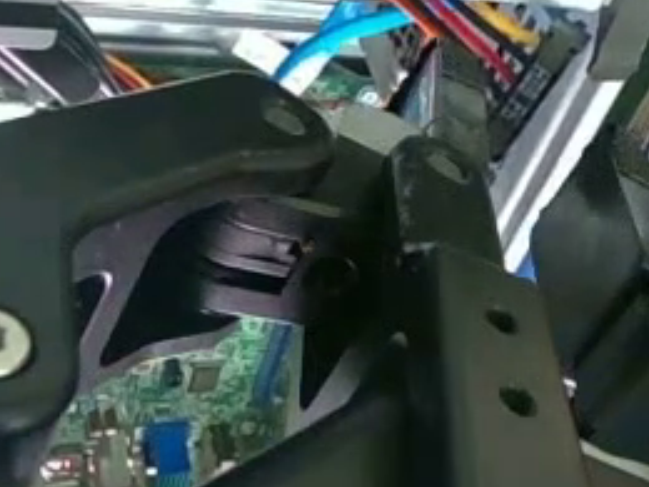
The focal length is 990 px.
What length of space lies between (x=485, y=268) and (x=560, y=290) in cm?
4.8

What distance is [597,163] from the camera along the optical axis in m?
0.150

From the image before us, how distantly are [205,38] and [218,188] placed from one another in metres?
0.253

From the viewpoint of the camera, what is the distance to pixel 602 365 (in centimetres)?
12.7

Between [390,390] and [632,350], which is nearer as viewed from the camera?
[390,390]

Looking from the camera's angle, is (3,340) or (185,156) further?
(185,156)

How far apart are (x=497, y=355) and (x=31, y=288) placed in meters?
0.039

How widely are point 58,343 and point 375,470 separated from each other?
1.05 inches

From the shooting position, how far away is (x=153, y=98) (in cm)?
10.7

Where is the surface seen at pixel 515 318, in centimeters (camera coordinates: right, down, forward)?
(1.8, 0.7, 9.3)

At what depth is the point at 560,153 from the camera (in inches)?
8.64

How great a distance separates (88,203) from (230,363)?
400mm

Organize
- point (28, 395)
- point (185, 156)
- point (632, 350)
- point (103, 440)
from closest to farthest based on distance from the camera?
1. point (28, 395)
2. point (185, 156)
3. point (632, 350)
4. point (103, 440)

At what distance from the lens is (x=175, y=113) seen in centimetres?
10.6

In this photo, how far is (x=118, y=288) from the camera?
0.101 metres

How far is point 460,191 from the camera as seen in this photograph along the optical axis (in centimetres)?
11.6

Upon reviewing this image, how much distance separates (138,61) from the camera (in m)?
0.346

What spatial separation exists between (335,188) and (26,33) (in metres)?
0.050

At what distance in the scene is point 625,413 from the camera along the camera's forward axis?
4.60 inches

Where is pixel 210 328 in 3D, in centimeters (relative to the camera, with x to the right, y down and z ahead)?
(-1.2, 0.9, 11.4)

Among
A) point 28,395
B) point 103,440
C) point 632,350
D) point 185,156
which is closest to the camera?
point 28,395

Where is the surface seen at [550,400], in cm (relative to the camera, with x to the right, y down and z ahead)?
(2.0, 1.4, 8.5)
